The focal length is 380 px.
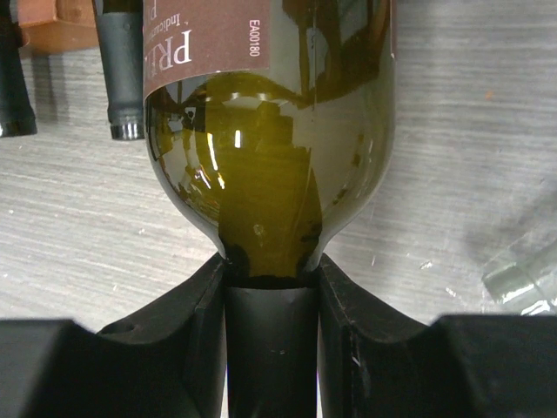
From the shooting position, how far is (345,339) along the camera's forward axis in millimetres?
75

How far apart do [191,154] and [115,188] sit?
0.168m

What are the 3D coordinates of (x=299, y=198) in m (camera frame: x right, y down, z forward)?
(0.005, -0.003, 0.091)

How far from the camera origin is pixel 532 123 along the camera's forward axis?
0.526ft

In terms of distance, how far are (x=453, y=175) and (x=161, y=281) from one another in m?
0.180

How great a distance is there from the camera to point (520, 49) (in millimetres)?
158

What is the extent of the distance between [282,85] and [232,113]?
0.042ft

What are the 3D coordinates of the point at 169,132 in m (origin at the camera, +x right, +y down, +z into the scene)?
(-0.028, -0.019, 0.096)

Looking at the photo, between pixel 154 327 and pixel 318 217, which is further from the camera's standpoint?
pixel 318 217

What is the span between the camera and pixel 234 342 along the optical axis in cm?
10.2

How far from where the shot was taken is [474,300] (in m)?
0.179

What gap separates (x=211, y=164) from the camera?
0.299 ft

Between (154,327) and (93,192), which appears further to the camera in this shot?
(93,192)

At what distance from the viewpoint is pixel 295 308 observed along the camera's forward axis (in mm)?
99

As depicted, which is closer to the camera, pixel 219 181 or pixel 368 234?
pixel 219 181

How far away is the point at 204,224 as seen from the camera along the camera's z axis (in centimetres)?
10.4

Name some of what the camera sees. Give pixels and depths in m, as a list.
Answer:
- green wine bottle [271, 166]: 0.087 m

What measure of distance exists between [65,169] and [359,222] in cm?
19.6
